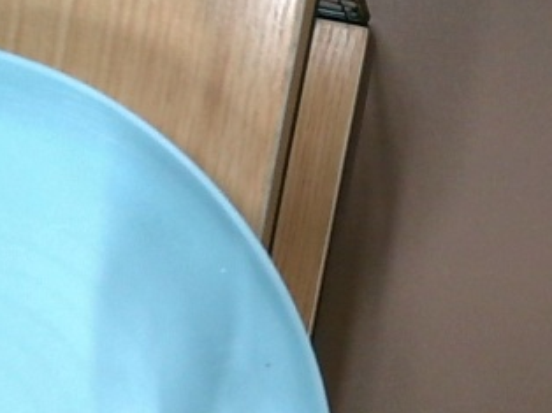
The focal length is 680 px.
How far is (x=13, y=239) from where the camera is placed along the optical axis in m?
0.17

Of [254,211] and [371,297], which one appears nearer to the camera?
[254,211]

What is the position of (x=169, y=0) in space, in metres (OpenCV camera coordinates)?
(-0.023, -0.046, 0.157)

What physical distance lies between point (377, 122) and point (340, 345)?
0.10 m

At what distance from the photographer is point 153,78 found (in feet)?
0.52

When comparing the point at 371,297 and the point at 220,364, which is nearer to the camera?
the point at 220,364

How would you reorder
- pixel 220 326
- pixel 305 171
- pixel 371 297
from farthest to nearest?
pixel 371 297
pixel 305 171
pixel 220 326

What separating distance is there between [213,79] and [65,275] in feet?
0.18

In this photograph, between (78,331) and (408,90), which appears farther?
(408,90)

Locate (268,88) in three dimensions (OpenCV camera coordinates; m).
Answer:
(-0.001, -0.026, 0.154)

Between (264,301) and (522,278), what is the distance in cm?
19.5

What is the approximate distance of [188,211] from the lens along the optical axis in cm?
15.1

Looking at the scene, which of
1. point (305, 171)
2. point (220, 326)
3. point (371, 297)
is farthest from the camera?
point (371, 297)

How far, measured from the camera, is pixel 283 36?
15.2 centimetres

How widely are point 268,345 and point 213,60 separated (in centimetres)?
6.4

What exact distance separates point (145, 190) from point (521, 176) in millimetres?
201

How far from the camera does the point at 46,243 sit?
0.540ft

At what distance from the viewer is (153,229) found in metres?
0.16

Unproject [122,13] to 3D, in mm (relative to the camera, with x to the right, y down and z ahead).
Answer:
(-34, -43, 159)

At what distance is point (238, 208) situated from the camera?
157 mm

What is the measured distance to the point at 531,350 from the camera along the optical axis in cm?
30.5

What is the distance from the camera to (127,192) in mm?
157

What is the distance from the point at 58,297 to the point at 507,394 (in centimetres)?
22.2
